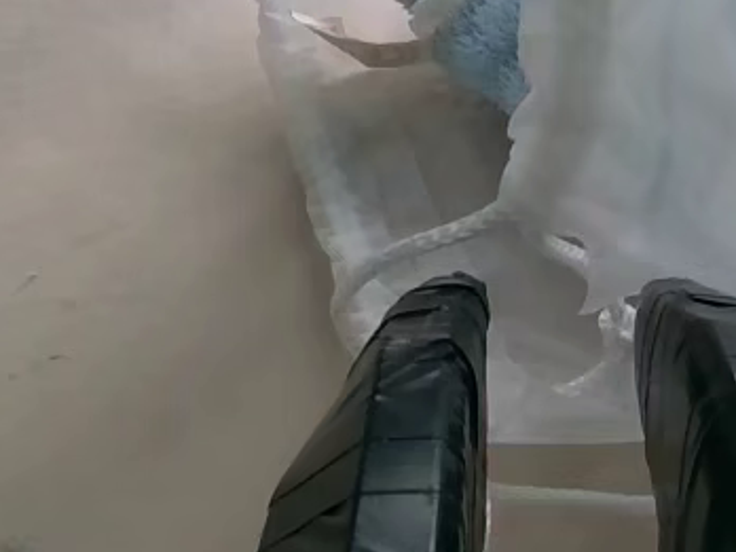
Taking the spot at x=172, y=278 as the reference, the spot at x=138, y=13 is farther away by 54 mm.
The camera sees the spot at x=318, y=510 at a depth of 63 mm.
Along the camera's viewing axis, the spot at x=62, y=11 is 226 mm out.
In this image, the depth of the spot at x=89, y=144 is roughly 195 mm.
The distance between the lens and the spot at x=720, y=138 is 104 mm.
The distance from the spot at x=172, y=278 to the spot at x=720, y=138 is 108 mm.
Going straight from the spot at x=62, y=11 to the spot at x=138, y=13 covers 20 mm.
